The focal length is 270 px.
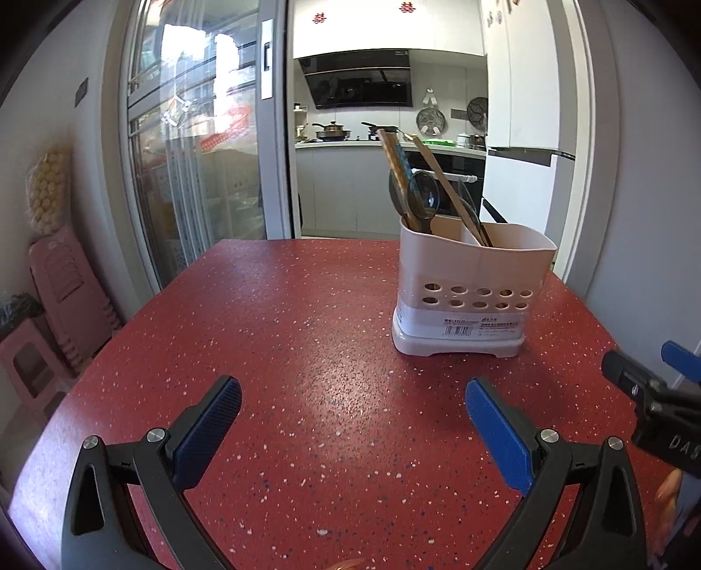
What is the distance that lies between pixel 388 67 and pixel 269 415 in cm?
242.0

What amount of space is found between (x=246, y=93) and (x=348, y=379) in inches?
25.47

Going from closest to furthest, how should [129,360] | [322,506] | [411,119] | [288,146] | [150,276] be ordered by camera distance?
[322,506] → [129,360] → [288,146] → [150,276] → [411,119]

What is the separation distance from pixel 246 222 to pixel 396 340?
0.666 meters

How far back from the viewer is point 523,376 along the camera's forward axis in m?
0.242

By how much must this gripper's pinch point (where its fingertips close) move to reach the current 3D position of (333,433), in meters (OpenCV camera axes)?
(-0.017, 0.075, 0.073)

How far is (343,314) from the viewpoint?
34.6cm

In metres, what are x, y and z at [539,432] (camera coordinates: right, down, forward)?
(0.061, 0.043, 0.065)

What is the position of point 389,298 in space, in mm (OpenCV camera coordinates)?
(50, -2, 378)

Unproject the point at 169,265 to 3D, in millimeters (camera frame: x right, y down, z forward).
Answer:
(-722, -133, 877)

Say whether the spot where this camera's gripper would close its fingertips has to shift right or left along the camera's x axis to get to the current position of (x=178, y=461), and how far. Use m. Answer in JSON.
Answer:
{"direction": "left", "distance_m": 0.050}

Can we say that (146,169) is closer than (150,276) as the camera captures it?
Yes

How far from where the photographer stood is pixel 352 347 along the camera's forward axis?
293 mm

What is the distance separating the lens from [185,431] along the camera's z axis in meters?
0.066

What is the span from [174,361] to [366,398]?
0.748ft

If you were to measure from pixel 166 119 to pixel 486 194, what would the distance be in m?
1.408

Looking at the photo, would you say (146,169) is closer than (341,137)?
Yes

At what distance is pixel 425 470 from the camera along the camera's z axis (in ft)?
0.560

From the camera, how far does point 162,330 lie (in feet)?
1.026

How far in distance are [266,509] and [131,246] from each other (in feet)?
3.608

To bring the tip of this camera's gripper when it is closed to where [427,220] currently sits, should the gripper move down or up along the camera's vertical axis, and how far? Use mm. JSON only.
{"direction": "up", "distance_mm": 113}

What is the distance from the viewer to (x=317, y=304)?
365mm

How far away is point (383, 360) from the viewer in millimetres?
275

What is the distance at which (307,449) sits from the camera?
7.46 inches

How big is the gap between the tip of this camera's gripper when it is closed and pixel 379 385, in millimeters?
127

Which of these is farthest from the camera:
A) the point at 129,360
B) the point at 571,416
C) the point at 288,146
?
the point at 288,146

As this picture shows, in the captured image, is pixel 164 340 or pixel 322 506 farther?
pixel 164 340
